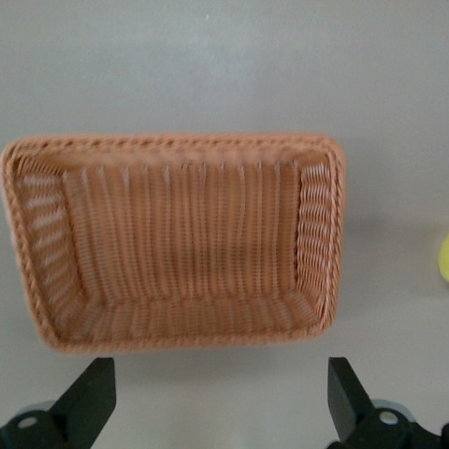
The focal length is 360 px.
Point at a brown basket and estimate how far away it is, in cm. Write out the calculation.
Position in the image: (178, 142)
Edge pixels: (14, 244), (341, 241)
Size in the image = √((341 − 14)² + (244 − 241)²) = 327 px
Real size ≈ 34.0 cm
Depth = focal length × real size / size in the image = 360 × 34.0 / 327 = 37.4 cm
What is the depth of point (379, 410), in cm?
10.9
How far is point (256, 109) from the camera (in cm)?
40.8
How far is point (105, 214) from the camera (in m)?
0.422
